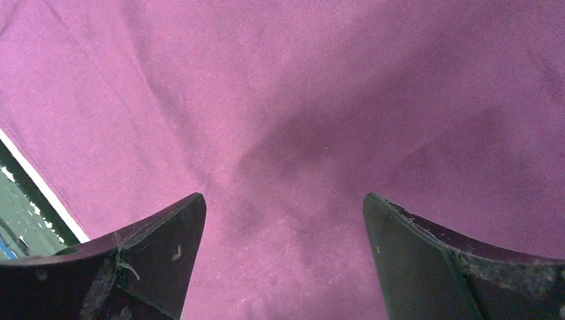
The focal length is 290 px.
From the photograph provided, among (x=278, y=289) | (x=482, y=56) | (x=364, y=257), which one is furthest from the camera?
(x=278, y=289)

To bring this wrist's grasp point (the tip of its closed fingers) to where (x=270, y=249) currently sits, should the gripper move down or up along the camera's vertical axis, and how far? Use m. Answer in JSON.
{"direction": "down", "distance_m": 0.039}

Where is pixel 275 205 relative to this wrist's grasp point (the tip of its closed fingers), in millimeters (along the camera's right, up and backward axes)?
(-5, -8, -33)

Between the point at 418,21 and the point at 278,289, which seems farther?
the point at 278,289

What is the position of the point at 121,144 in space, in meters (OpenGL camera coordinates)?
(-0.113, 0.013, -0.198)

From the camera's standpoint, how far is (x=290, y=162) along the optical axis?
0.566 ft

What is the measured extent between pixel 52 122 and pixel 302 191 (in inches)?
7.44

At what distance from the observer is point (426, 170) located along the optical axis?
0.508 ft

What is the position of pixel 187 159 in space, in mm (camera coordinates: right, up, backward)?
(-64, 2, -189)

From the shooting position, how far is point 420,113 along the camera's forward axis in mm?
149

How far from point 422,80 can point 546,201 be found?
0.288ft

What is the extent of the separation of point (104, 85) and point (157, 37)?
5.2 centimetres

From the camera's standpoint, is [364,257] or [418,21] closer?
[418,21]

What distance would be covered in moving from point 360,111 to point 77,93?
0.19m

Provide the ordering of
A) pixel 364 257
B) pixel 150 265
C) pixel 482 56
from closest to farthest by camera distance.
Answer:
pixel 150 265 < pixel 482 56 < pixel 364 257

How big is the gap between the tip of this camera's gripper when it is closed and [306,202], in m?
0.03

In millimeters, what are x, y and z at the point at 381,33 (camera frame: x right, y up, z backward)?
(48, 65, -144)

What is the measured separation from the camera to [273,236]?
188mm

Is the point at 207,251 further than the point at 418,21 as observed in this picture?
Yes

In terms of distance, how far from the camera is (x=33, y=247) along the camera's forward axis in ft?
0.81

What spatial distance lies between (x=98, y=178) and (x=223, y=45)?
137 millimetres

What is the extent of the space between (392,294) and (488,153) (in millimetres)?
91

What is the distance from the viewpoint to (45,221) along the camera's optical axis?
0.24 metres

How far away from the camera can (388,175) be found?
0.526 feet

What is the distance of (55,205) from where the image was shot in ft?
0.75

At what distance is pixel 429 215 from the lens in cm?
16.1

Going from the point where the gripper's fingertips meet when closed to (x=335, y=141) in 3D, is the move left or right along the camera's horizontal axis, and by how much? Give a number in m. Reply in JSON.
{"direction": "right", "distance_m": 0.029}
